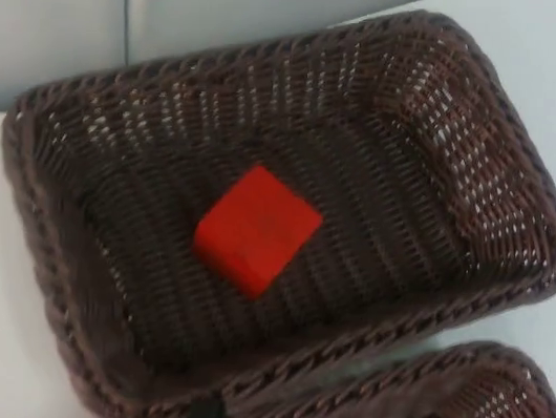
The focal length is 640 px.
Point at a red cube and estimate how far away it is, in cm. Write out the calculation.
Pixel: (257, 229)
Edge pixels: (219, 271), (288, 189)
Size in the image = √((288 - 219)² + (271 - 189)²) = 107 px
Real size ≈ 6.0 cm
Distance from the camera = focal length × real size / size in the image = 640 × 6.0 / 107 = 35.9 cm
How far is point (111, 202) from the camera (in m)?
0.389
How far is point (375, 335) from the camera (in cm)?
33.1
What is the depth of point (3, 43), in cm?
38.6
